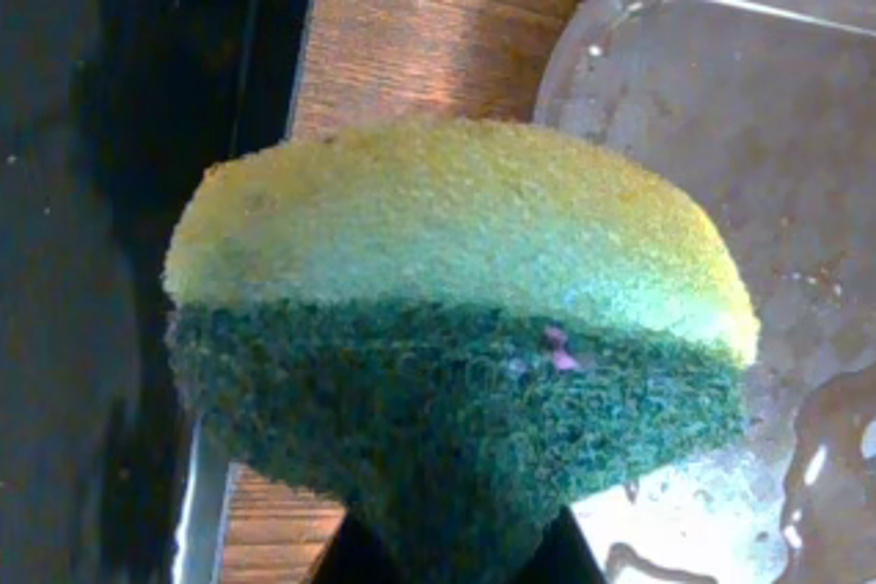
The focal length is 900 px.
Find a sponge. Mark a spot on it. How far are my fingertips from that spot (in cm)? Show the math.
Where the fingertips would meet: pixel (459, 478), depth ≈ 9.5 cm
Sponge: pixel (469, 326), depth ≈ 7.5 cm
Forward = object depth - fingertip depth = 7.5 - 9.5 = -2.0 cm
Right of the fingertips ≈ 0.1 cm
Down from the fingertips ≈ -2.0 cm
Distance = sqrt(forward^2 + right^2 + down^2) = sqrt((-2.0)^2 + 0.1^2 + (-2.0)^2) = 2.8 cm
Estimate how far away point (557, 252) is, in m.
0.077
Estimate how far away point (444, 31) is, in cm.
22.2
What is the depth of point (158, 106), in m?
0.205
